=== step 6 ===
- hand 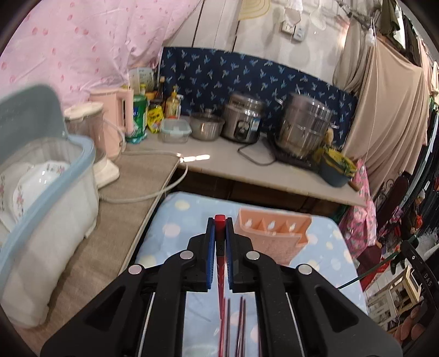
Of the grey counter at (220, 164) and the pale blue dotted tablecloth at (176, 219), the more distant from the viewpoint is the grey counter.
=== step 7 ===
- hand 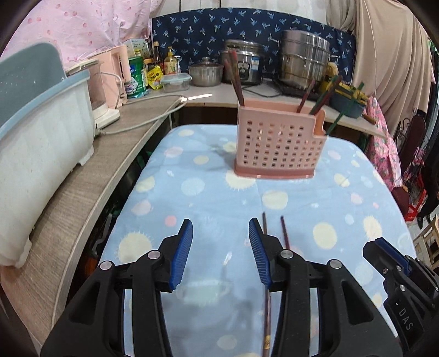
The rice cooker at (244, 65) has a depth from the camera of 28 inches.
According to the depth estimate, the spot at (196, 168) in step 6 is 26 inches from the camera.
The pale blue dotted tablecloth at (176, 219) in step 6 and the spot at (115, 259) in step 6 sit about 9 inches from each other.
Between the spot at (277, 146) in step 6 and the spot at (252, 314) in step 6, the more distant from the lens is the spot at (277, 146) in step 6.
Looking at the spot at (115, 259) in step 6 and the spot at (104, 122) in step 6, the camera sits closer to the spot at (115, 259) in step 6.
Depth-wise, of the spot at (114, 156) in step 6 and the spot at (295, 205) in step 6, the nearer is the spot at (114, 156) in step 6.
